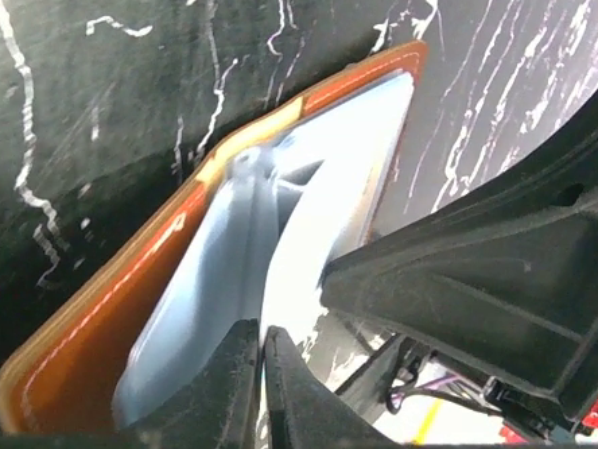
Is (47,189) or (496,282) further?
(496,282)

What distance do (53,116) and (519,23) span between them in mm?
250

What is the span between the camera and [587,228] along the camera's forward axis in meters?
0.169

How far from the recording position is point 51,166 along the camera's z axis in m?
0.098

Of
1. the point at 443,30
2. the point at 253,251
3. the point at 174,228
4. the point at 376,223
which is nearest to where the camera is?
the point at 174,228

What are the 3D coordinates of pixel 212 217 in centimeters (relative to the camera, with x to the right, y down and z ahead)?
(-1.9, -0.1, 12.7)

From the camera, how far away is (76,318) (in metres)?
0.099

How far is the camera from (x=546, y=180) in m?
0.173

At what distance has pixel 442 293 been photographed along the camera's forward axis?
188 millimetres

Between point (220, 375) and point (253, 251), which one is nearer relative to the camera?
point (220, 375)

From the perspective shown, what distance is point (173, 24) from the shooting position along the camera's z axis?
4.19 inches

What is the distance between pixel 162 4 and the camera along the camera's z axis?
0.102 meters

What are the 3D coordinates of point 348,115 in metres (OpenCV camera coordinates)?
(0.013, -0.030, 0.165)

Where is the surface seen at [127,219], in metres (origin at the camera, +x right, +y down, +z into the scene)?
(-0.036, -0.001, 0.121)

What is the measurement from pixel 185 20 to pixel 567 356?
0.146 m

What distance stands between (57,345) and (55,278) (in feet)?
0.072

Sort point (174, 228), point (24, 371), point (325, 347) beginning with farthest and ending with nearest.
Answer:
point (325, 347), point (174, 228), point (24, 371)

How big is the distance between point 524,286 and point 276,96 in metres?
0.097

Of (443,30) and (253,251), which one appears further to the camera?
(443,30)

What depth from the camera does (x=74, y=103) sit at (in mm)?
96

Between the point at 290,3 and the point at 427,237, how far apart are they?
8.4 cm

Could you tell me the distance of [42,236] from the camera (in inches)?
4.08

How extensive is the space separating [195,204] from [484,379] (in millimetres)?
437
